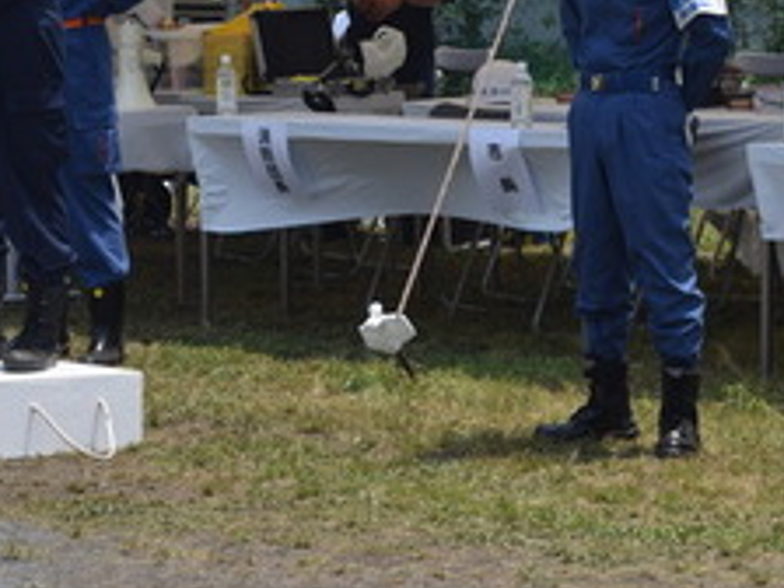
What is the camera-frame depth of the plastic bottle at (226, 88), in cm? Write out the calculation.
Edge pixels: (225, 54), (227, 116)
Actual span across the view ≈ 23.4 cm
Apparent span = √((227 − 225)² + (116 − 54)²) = 62 px
Focal length ≈ 3280 px
Depth = focal length × actual span / apparent span = 3280 × 23.4 / 62 = 1237.9 cm
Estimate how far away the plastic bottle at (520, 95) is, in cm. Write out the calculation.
Edge pixels: (522, 61), (521, 128)
Actual span across the view ≈ 23.0 cm
Apparent span = √((522 − 521)² + (128 − 61)²) = 67 px
Depth = focal length × actual span / apparent span = 3280 × 23.0 / 67 = 1126.0 cm
